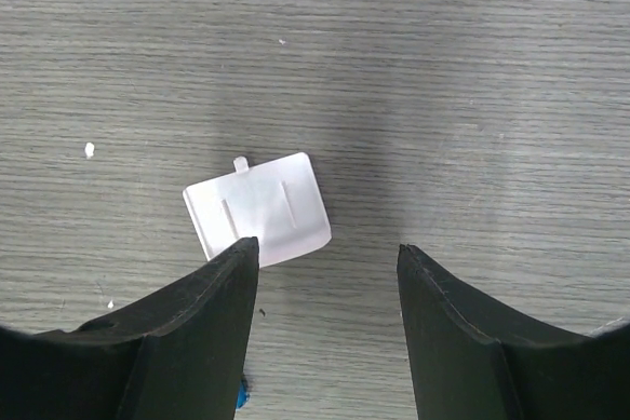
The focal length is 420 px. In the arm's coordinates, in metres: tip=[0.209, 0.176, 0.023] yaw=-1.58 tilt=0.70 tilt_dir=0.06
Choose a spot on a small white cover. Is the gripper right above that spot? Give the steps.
Small white cover: at (256, 224)
Spot straight below the gripper: (328, 244)
Offset right in the image ≈ -0.027 m
Offset up in the image ≈ 0.008 m
Image right, in the arm's axes = (cos(yaw), sin(yaw)) = (cos(-1.58), sin(-1.58)) = (-0.009, -1.000)
Image up, in the arm's axes = (-sin(yaw), cos(yaw)) = (1.000, -0.009)
Move = offset right × image right + offset up × image up = -0.027 × (-0.009, -1.000) + 0.008 × (1.000, -0.009) = (0.008, 0.027) m
Target = tip + move = (0.209, 0.176) + (0.008, 0.027) = (0.217, 0.203) m
Distance to move = √(0.008² + 0.027²) = 0.028 m
Lined up (within 0.02 m)? 0.028 ≥ 0.02, so no
